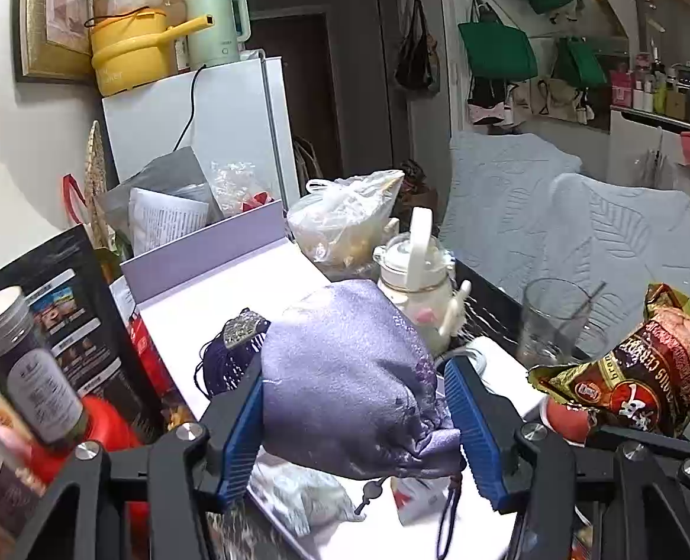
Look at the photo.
In camera coordinates, the fridge at (x=205, y=132) has a depth of 34.1 inches.
The distance from the fridge at (x=205, y=132) to pixel (x=278, y=418) is 37.4 inches.
The direct distance between the purple satin drawstring pouch at (x=347, y=380) and the black carton at (x=63, y=315) works out to 12.6 inches.
The white teapot at (x=418, y=291) and pixel (x=237, y=282) are 8.5 inches apart.
Between pixel (x=542, y=494) and the plastic bag at (x=341, y=220), the distance is 17.5 inches.
Comparing how far the crumpled white wrapper at (x=300, y=495) and the snack bag at (x=631, y=368) are from the camera, the nearer is the snack bag.
